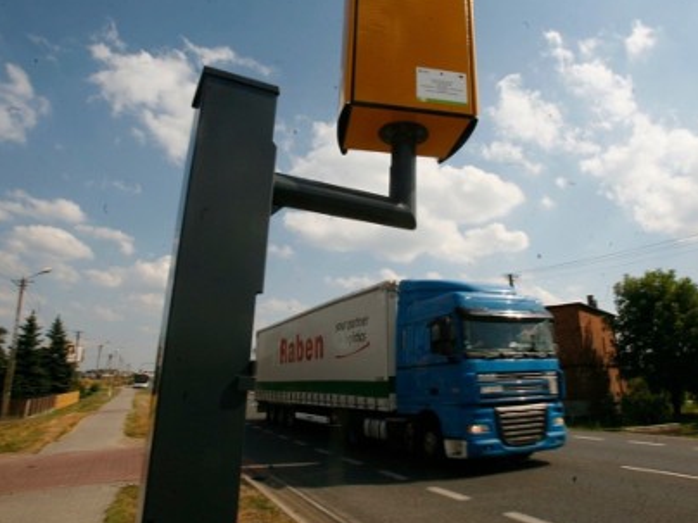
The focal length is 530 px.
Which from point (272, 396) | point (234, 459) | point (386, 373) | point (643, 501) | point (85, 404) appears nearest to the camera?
point (234, 459)

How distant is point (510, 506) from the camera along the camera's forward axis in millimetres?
7277

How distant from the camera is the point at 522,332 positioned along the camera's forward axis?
10.3 meters

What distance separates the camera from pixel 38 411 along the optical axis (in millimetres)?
42569

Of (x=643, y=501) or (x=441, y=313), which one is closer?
(x=643, y=501)

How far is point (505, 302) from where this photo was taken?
1045 cm

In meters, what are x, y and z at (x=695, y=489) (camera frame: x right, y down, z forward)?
(5.18, 3.40, 7.63)

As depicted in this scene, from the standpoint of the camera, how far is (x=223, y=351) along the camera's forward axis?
141 cm

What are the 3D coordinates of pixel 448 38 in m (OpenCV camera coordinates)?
(0.38, -0.85, 1.92)

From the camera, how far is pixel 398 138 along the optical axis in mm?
1993

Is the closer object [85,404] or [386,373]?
[386,373]

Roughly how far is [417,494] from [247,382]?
25.8ft

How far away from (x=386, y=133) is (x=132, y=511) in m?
8.16

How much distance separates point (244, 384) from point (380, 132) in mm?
1058

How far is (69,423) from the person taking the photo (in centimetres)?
2739

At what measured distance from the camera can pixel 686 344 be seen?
2879cm

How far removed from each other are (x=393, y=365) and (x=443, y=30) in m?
10.6

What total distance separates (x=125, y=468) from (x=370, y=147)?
40.6 feet

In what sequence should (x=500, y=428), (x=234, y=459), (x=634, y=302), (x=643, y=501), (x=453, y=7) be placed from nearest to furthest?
(x=234, y=459) → (x=453, y=7) → (x=643, y=501) → (x=500, y=428) → (x=634, y=302)

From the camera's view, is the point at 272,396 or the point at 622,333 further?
the point at 622,333

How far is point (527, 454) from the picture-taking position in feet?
34.8

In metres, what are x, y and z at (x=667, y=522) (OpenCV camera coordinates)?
(3.78, 3.08, 6.12)

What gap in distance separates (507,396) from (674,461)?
4.08 metres
